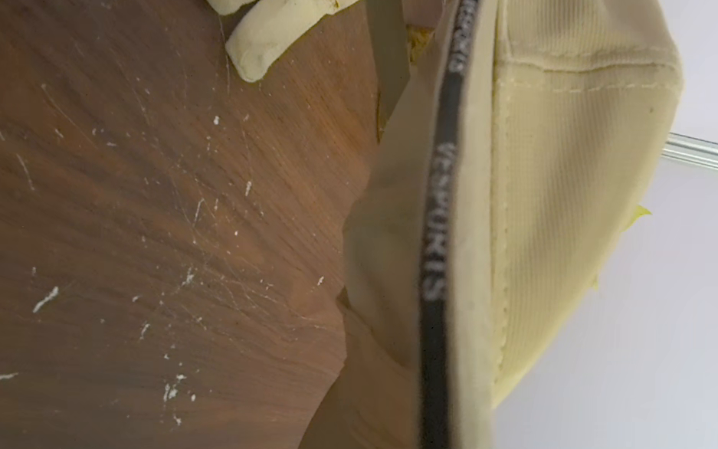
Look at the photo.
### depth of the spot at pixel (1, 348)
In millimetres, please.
253 mm

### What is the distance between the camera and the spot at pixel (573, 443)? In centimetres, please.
62.9 cm

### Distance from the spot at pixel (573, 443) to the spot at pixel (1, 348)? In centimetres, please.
60.0 cm

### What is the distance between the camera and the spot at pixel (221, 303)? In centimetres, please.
38.6 cm

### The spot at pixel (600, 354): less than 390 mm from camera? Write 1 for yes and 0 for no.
0

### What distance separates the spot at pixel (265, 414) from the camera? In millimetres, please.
495 mm

